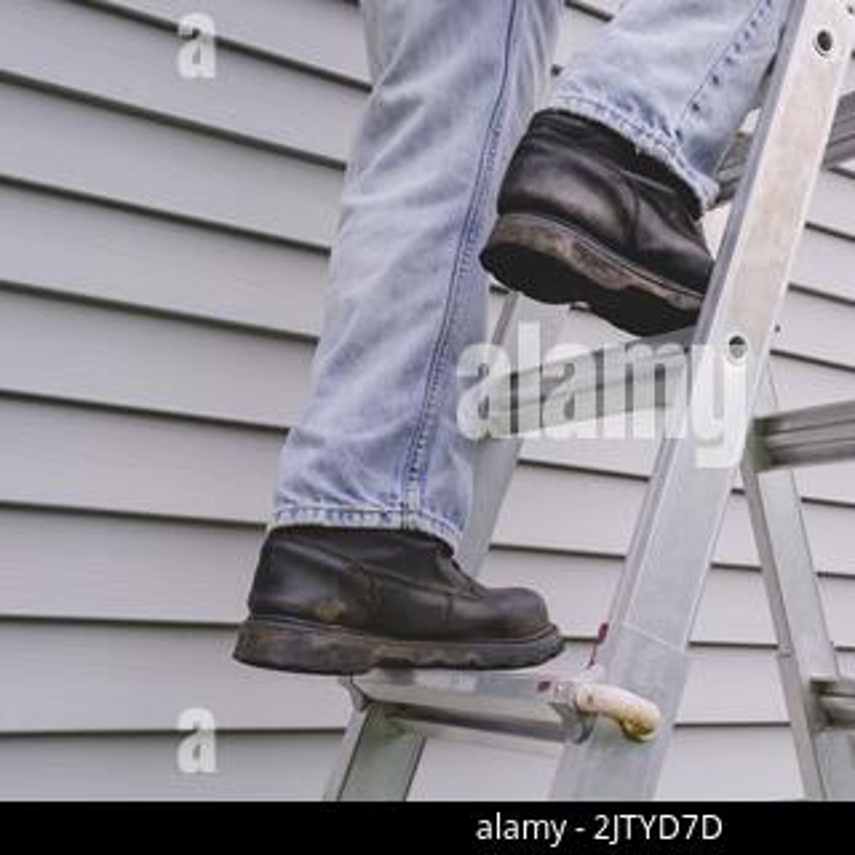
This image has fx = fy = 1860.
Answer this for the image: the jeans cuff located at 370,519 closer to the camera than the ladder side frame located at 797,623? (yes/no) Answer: Yes
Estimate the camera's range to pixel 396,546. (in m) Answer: ~1.722 m
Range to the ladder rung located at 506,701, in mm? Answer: ~1708 mm
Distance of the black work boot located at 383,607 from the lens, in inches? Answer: ~67.1 in
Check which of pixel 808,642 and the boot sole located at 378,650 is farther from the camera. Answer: Pixel 808,642
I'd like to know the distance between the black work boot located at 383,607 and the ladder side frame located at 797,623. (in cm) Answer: ~69.7 cm
